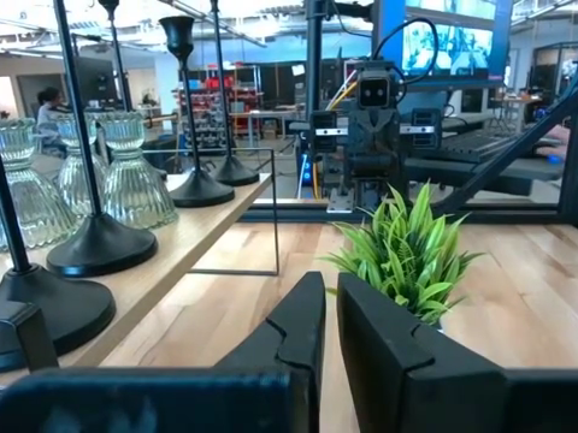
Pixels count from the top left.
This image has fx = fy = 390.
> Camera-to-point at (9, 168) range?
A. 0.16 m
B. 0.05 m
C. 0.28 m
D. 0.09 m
C. 0.28 m
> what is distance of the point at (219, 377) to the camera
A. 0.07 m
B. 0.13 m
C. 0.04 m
C. 0.04 m
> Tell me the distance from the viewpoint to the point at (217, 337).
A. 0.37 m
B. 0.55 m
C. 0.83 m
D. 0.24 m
A. 0.37 m
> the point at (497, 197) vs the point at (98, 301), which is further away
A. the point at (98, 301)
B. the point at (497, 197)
B. the point at (497, 197)
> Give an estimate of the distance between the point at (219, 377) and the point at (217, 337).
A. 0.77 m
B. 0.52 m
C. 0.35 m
C. 0.35 m
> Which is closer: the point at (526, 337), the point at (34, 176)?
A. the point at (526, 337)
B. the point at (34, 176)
B. the point at (34, 176)
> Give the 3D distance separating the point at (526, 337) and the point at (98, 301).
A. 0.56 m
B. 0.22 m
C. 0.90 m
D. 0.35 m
D. 0.35 m
